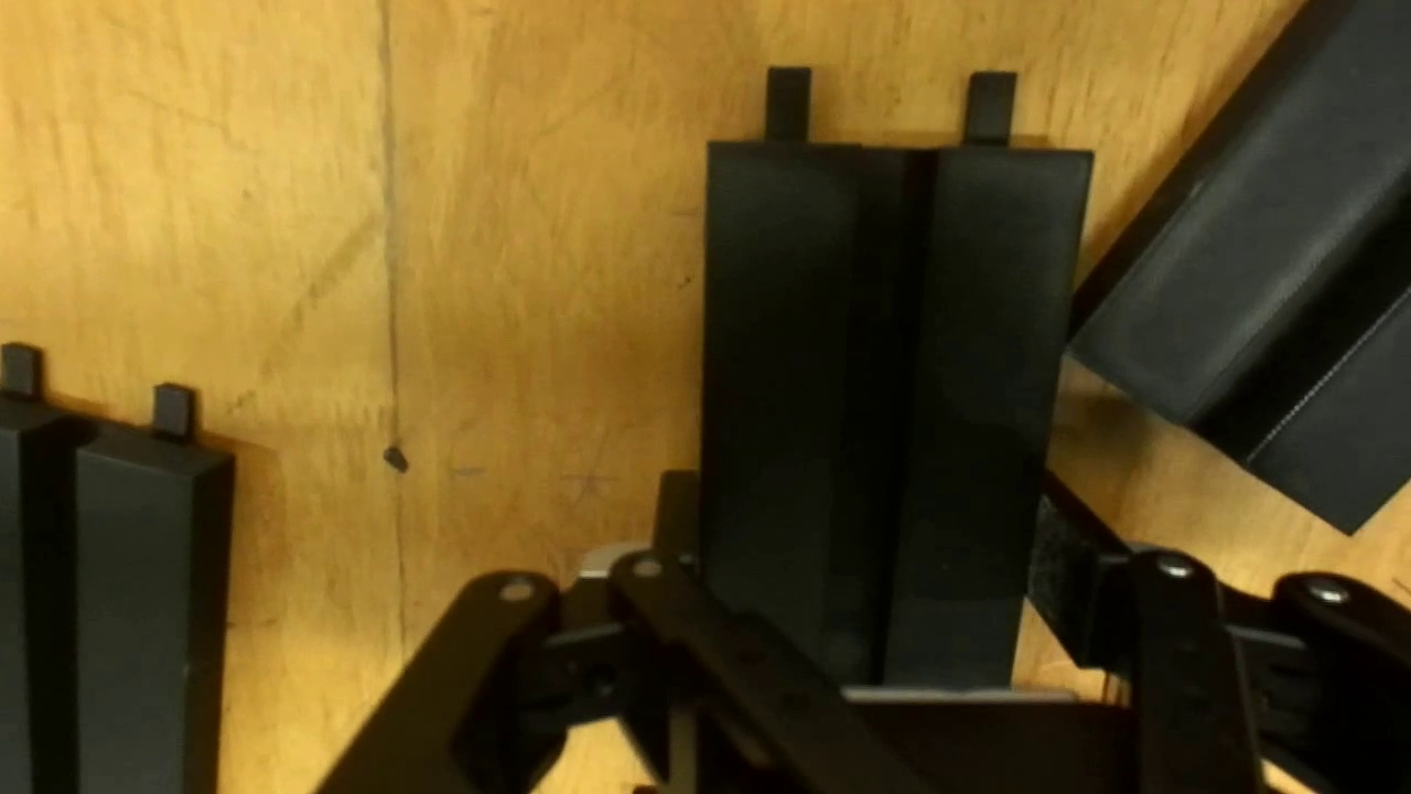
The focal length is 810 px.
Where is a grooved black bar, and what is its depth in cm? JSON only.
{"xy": [1011, 194], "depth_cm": 12.5}
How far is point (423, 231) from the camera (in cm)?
16.1
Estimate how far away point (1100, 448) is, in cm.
16.0
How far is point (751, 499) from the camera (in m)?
0.145
